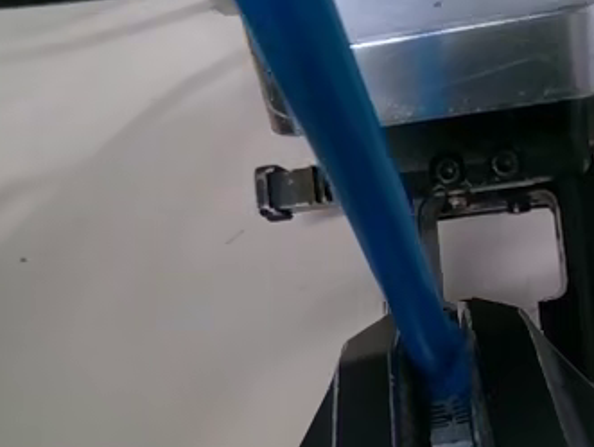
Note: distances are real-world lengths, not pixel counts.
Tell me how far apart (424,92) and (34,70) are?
22.0 cm

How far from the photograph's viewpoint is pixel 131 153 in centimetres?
25.0

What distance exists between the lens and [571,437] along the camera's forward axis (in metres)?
0.064

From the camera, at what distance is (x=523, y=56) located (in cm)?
9.0

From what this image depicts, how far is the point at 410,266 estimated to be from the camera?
0.069 meters

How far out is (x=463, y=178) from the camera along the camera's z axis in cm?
11.9

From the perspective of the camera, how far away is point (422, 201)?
12.3 cm

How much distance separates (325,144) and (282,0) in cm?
1.2

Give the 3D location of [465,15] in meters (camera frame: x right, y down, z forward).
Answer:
(0.021, -0.026, 0.089)

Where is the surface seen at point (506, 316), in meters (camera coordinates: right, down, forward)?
(0.025, 0.011, 0.082)

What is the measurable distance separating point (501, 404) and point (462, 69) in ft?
0.148

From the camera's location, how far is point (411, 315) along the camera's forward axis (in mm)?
73

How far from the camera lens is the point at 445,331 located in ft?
0.249

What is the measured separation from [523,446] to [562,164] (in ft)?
0.217

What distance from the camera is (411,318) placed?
7.3 centimetres

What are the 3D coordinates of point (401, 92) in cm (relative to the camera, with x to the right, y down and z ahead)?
(1.4, -1.7, 9.5)

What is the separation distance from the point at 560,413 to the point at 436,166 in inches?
2.38
